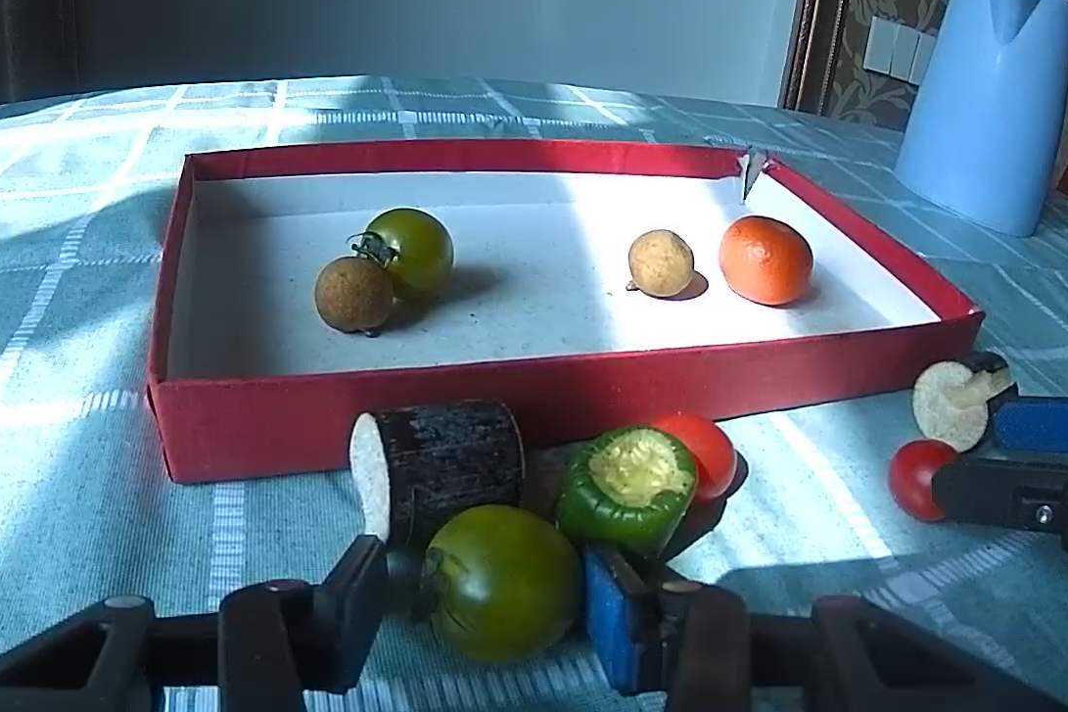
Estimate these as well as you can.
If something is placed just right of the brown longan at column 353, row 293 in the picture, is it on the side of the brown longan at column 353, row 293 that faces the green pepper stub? Yes
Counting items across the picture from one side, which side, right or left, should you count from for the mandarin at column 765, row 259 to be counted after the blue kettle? Right
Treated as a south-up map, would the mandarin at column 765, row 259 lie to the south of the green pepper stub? Yes
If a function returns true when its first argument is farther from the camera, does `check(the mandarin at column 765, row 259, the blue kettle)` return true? No
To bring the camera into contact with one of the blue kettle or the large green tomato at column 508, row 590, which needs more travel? The blue kettle
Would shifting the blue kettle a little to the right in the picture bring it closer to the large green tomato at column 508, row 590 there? No
